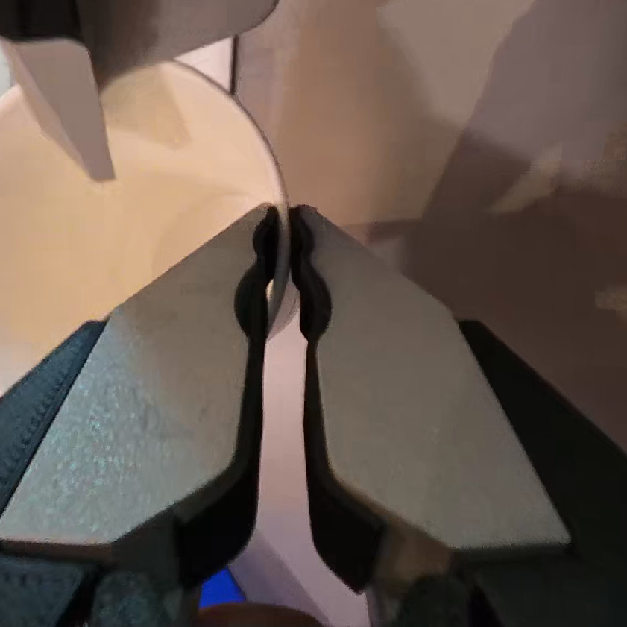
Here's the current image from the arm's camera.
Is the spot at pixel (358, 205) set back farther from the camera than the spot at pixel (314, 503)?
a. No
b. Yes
b.
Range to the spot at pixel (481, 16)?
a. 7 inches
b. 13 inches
a.
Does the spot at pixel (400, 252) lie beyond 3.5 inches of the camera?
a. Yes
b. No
a.
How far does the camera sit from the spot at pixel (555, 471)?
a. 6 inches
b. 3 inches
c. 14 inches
b.
